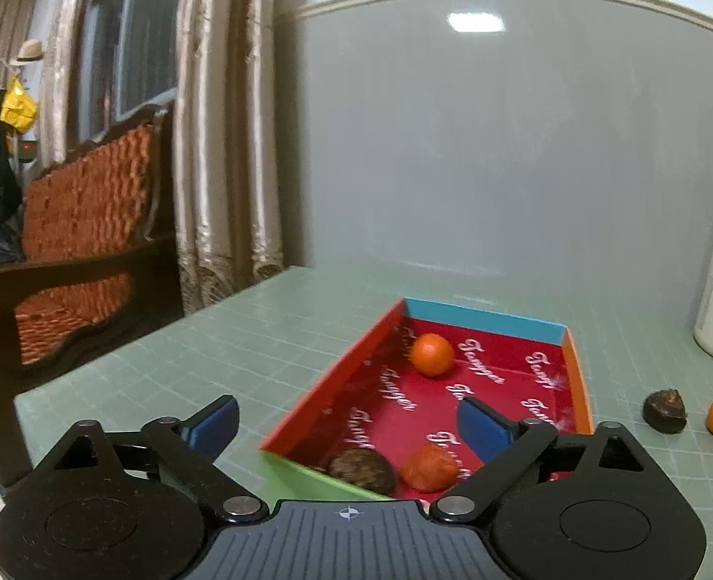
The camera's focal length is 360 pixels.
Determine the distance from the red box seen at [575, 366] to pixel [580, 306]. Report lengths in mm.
320 millimeters

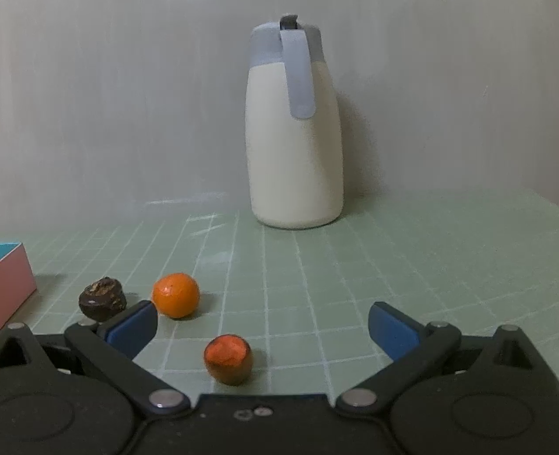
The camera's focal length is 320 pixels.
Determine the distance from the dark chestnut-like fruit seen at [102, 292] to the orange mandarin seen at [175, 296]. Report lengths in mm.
72 millimeters

